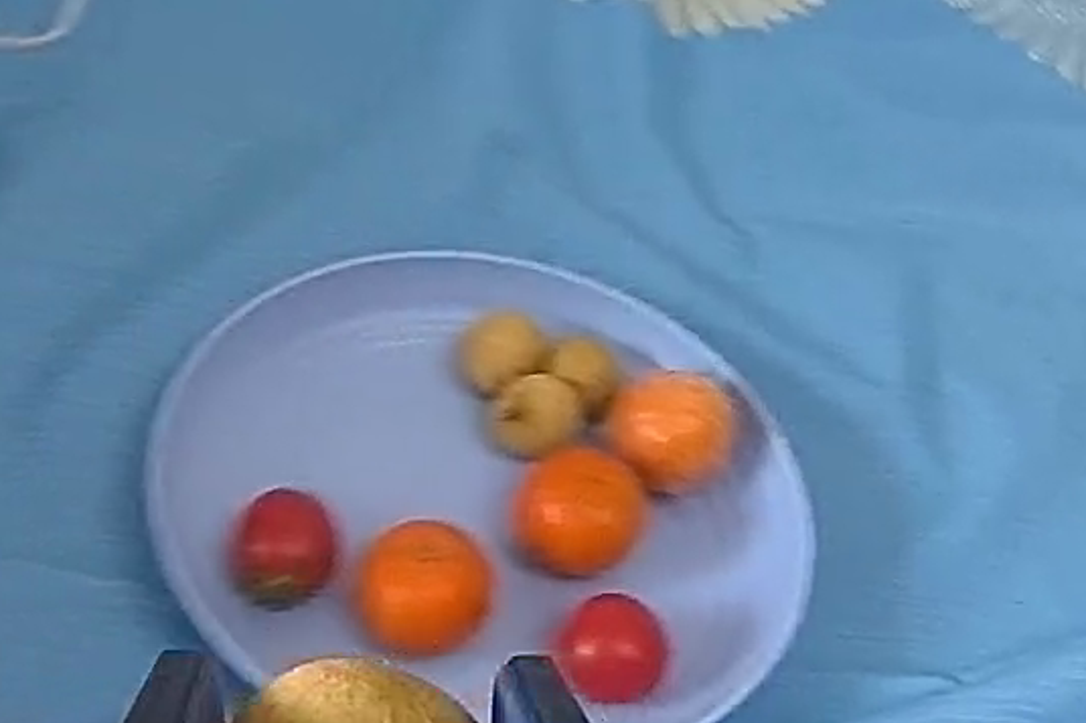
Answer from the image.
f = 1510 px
If a curtain were drawn across the photo starting from the left edge, would the plate seen at x=333, y=383 be hidden before the centre is?
yes
If the plate seen at x=333, y=383 were slid sideways to the farther side edge of the photo, which edge would it reach, left or right?
right
